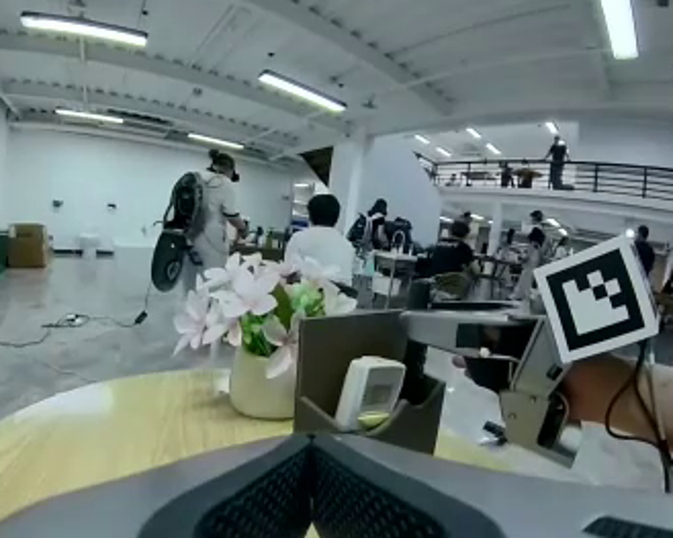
(1) How far does the camera sit from the spot at (127,446), in meters?
Solution: 0.23 m
(2) What is the depth value of the spot at (82,318), in meters?
Solution: 2.17 m
(3) How far from the spot at (496,406) is the spot at (29,154), in meters?
Solution: 7.26 m
(4) Identify whichever of the spot at (393,330) and the spot at (496,406) lies farther from the camera.
Solution: the spot at (496,406)
